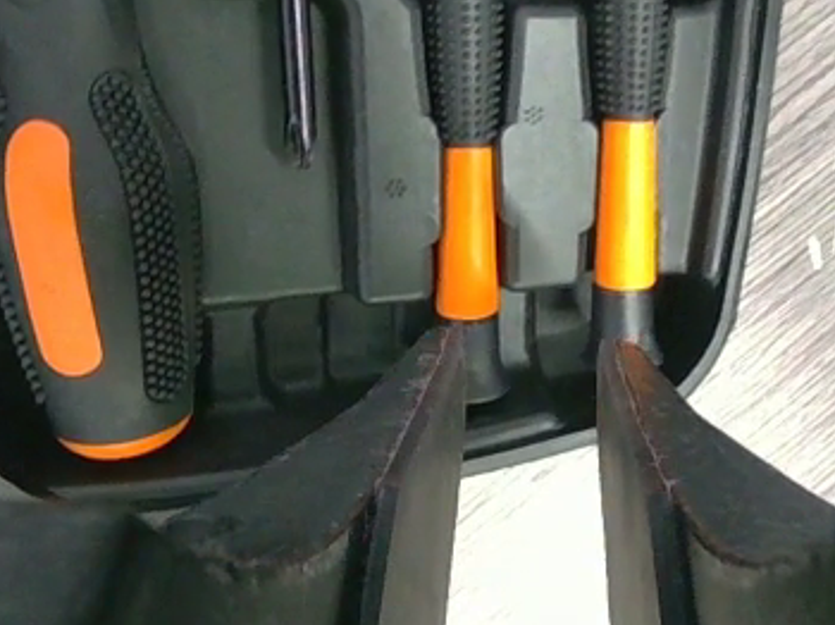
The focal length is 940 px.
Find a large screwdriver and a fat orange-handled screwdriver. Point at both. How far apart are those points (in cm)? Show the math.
Large screwdriver: at (631, 15), depth ≈ 16.3 cm
Fat orange-handled screwdriver: at (461, 27), depth ≈ 15.6 cm
Difference across the image ≈ 2.9 cm
Depth difference = 16.3 - 15.6 = 0.7 cm
Straight-line distance = √(difference across the image² + depth difference²) = √(2.9² + 0.7²) = 3.0 cm
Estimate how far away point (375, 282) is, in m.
0.165
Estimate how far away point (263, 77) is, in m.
0.157
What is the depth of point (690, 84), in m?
0.175
